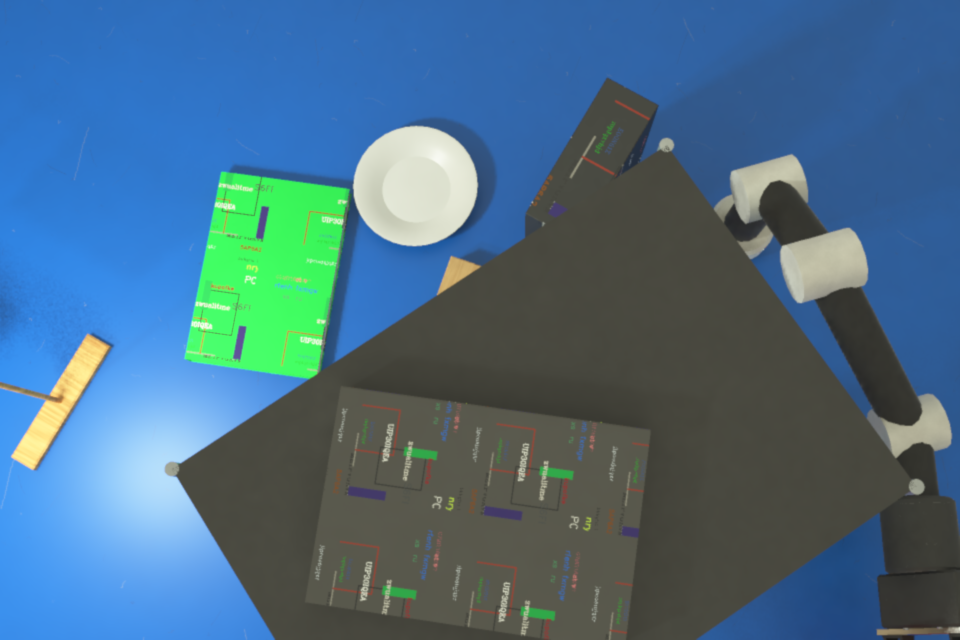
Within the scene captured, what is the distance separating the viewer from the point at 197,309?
1.289 m

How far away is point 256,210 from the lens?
4.288 feet

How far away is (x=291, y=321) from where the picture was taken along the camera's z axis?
128.3cm

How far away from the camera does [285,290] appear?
1.289m

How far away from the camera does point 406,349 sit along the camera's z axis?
2.498ft

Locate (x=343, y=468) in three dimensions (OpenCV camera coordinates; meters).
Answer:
(-0.087, 0.095, 0.727)

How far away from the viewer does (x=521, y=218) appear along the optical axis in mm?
1315

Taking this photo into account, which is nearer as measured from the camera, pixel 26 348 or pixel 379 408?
pixel 379 408

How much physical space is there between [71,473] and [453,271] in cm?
48.5

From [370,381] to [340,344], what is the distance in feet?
1.788

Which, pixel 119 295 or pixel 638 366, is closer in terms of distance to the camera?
pixel 638 366

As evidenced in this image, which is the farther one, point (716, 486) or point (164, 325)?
point (164, 325)

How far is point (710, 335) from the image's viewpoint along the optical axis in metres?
0.756

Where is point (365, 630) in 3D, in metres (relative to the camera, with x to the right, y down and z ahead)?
(-0.073, 0.199, 0.730)

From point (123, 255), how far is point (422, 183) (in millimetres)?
357

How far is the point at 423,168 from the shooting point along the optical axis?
1326 mm

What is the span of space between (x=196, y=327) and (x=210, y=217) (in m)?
0.135
